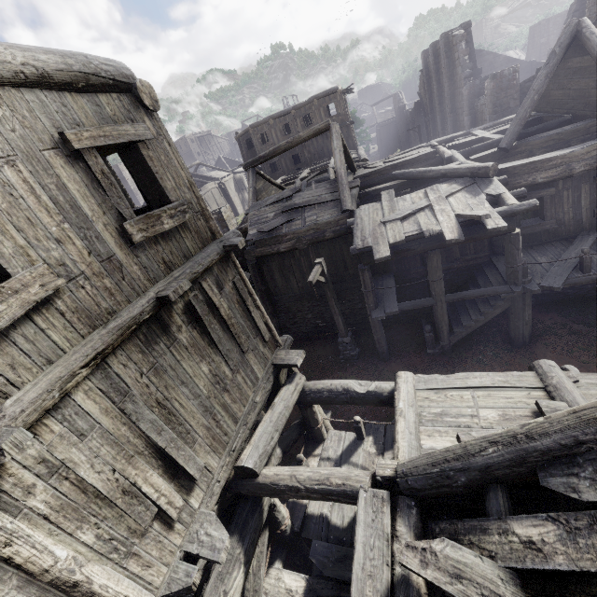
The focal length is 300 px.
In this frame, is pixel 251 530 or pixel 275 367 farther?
pixel 275 367

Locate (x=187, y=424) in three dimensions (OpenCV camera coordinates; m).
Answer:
(-1.61, 1.82, 4.30)

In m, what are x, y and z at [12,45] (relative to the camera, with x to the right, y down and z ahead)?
(-3.04, -2.69, 3.17)

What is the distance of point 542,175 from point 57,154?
1276 centimetres

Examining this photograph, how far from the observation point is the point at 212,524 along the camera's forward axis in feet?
13.1

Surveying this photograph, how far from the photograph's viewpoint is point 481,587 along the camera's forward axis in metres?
2.43

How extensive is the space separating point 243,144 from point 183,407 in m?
33.0

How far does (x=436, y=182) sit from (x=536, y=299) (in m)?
6.29

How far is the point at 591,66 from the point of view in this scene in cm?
1060

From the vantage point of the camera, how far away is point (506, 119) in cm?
1602

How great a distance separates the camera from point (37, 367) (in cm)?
292

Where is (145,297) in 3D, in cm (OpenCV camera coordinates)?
(-204, -2, 399)

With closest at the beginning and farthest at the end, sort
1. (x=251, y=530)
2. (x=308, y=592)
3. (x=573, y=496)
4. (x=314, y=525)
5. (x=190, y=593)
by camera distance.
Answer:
1. (x=573, y=496)
2. (x=190, y=593)
3. (x=251, y=530)
4. (x=308, y=592)
5. (x=314, y=525)

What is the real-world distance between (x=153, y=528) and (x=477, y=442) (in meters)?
3.88

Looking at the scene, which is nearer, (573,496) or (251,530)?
(573,496)

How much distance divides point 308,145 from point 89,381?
3006cm

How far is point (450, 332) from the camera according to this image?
11.1 metres

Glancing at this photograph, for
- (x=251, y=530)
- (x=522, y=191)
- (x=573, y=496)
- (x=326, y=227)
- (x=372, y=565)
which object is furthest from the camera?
(x=326, y=227)

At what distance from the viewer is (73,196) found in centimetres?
344

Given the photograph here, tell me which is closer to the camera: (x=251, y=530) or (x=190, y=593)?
(x=190, y=593)

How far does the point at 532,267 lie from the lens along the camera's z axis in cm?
1009

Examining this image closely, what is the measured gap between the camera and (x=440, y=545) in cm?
280

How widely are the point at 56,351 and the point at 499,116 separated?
2324 centimetres
